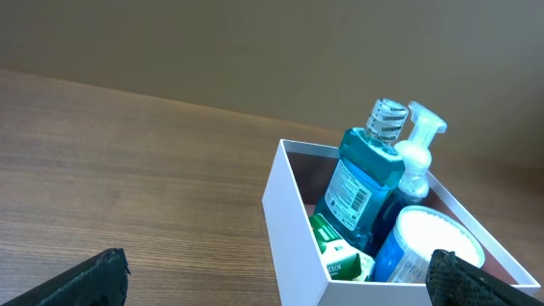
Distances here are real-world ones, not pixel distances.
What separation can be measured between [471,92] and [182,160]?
0.598 m

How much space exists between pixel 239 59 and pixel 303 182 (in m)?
0.287

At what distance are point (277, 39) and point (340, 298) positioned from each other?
1.502 ft

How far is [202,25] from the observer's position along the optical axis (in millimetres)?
531

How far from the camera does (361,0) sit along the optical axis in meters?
0.532

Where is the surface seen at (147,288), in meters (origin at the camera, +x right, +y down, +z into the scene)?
(-0.105, 0.114, 0.264)

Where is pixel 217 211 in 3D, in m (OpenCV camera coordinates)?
(-0.063, 0.068, 0.365)

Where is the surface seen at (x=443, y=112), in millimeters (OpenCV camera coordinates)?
(369, -88, 665)

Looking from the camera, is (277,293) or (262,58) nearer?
(277,293)

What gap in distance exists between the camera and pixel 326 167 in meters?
0.387

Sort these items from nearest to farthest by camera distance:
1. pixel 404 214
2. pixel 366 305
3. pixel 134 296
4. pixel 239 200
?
pixel 366 305, pixel 134 296, pixel 404 214, pixel 239 200

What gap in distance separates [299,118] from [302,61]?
4.57 inches

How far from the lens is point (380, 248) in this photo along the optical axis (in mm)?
343

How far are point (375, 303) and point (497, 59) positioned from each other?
61.8cm

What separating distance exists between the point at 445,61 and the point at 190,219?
563 millimetres

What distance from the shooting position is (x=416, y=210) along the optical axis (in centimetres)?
31.6

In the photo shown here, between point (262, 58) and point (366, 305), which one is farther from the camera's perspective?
point (262, 58)

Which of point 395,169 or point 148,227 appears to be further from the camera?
point 148,227

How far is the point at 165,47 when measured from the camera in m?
0.545

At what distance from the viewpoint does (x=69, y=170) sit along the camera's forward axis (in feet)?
1.194

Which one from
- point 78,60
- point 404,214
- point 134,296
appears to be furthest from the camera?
point 78,60

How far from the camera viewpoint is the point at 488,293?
6.7 centimetres

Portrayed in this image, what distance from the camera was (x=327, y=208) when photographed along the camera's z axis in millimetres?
354
